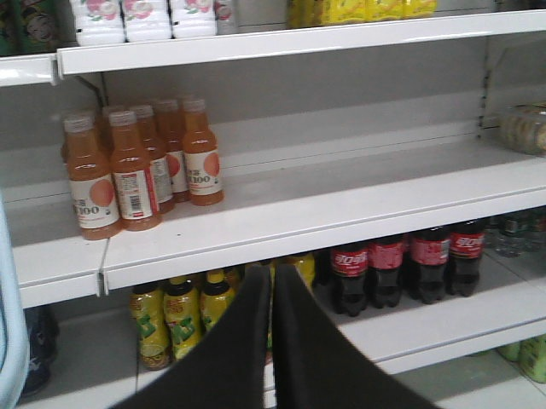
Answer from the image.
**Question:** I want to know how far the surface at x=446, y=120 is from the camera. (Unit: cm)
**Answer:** 105.6 cm

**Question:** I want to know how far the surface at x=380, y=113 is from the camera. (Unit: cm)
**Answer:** 100.9 cm

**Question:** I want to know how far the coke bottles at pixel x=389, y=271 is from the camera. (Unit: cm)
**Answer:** 89.9 cm

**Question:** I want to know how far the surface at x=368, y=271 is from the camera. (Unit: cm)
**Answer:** 91.3 cm

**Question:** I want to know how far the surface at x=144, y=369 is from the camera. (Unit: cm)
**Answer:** 82.3 cm

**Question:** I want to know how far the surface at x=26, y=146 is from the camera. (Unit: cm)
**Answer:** 84.2 cm

